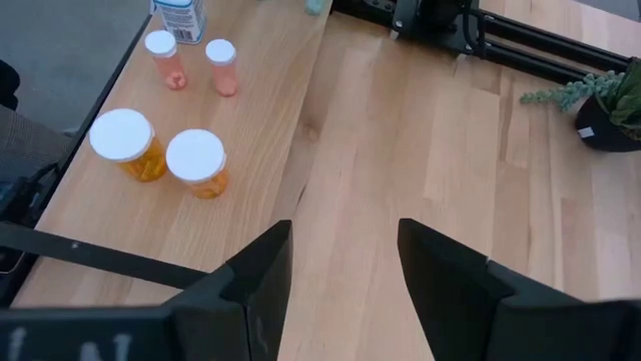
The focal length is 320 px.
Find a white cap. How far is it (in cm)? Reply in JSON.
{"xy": [121, 131], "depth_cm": 24.9}
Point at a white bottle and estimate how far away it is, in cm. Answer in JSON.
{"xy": [185, 24], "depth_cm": 34.1}
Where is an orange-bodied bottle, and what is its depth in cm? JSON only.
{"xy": [161, 45], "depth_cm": 29.5}
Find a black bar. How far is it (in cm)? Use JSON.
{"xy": [21, 239], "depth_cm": 16.2}
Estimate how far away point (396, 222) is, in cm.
38.6
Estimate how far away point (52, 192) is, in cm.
31.9
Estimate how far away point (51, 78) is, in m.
1.22
